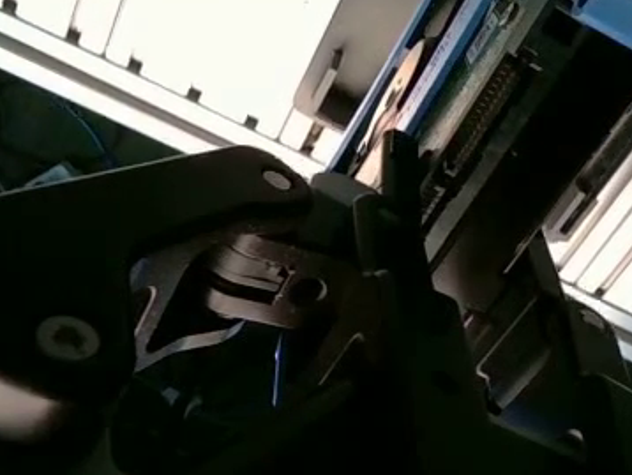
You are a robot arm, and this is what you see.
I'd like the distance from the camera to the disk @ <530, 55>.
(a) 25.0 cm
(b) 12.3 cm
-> b
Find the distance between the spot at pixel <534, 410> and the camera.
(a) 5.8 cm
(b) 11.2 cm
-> b
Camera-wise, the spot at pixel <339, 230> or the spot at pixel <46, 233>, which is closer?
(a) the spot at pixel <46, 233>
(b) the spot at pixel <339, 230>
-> a
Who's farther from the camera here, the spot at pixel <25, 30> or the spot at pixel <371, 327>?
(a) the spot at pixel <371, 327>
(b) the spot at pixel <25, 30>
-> b
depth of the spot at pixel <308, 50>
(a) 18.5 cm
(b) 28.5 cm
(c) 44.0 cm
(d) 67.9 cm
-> c
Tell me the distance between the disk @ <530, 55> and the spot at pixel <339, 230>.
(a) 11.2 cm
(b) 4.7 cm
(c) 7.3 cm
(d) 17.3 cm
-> b
